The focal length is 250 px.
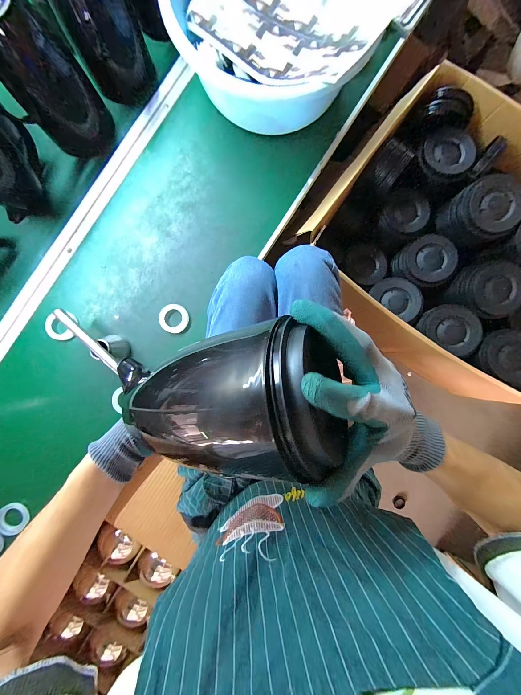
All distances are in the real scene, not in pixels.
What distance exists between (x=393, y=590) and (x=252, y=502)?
166mm

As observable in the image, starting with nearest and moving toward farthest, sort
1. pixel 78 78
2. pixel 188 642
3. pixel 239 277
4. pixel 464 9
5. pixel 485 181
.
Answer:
pixel 188 642
pixel 239 277
pixel 78 78
pixel 485 181
pixel 464 9

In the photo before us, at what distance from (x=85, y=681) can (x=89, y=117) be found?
31.59 inches

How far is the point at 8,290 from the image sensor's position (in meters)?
0.567

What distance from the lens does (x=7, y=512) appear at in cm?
49.5

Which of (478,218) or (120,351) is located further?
(478,218)

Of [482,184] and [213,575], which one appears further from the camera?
[482,184]

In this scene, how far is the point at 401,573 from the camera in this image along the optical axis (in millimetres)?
201

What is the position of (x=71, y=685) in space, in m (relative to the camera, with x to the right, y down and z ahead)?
(-0.147, 0.263, 0.195)

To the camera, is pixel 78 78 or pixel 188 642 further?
pixel 78 78

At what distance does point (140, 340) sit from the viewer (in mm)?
514

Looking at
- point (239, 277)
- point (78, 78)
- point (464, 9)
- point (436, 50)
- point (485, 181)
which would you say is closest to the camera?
point (239, 277)

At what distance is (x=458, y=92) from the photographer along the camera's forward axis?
20.69 inches

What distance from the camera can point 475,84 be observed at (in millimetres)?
520

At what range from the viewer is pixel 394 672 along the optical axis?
0.145 m

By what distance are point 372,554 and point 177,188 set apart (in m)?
0.662

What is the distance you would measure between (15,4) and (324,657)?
81.1 cm

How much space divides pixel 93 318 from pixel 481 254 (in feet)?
2.714

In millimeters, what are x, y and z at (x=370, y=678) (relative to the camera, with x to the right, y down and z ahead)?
(63, 189, 143)

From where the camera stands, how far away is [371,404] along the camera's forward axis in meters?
0.164

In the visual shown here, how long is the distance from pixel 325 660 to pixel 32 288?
0.687m

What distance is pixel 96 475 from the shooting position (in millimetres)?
266

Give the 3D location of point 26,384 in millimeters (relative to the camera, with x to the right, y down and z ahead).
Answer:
(-498, 79, 533)
